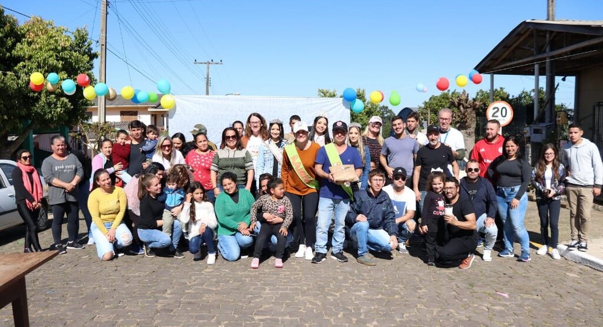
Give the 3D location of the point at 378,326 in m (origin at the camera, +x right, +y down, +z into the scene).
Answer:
(0.69, 1.45, 4.06)

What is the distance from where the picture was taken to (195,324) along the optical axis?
161 inches

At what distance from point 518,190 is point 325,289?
3123 millimetres

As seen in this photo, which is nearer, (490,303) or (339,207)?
(490,303)

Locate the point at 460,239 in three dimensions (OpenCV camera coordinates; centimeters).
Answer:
(205, 98, 587)

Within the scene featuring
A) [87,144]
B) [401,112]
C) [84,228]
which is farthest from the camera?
[87,144]

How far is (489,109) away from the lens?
955cm

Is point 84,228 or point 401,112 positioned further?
point 84,228

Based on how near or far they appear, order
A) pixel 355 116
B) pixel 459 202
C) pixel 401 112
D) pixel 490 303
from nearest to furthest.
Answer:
pixel 490 303 < pixel 459 202 < pixel 401 112 < pixel 355 116

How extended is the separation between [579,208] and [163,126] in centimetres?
4470

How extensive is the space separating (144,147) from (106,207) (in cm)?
118

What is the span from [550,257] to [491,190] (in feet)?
4.29

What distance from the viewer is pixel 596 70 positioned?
552 inches

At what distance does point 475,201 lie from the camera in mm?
6250

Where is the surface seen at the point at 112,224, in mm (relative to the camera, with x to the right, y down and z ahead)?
(-2710, 868, 6496)

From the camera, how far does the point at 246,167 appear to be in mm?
6688

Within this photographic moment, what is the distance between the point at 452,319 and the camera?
421cm

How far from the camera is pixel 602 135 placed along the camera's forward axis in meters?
10.5

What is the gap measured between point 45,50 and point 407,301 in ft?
42.5

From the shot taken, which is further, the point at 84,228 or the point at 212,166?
the point at 84,228

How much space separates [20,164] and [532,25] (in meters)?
12.2

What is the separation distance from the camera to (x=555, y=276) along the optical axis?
5.54 metres

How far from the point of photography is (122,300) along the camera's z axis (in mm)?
4707
